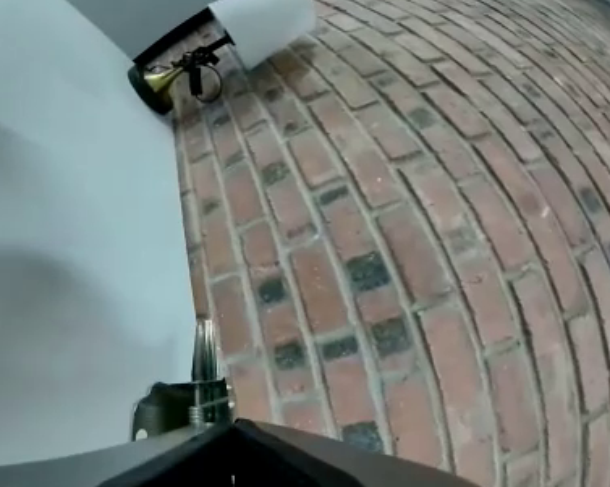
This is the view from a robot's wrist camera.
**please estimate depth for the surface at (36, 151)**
around 14.5cm

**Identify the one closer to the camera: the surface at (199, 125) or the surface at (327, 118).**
the surface at (327, 118)

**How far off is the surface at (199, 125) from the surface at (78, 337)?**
around 49.0cm

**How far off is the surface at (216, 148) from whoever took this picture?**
around 44.0cm

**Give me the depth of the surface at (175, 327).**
around 25.0cm

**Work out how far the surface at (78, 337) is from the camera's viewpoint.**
around 12.5cm

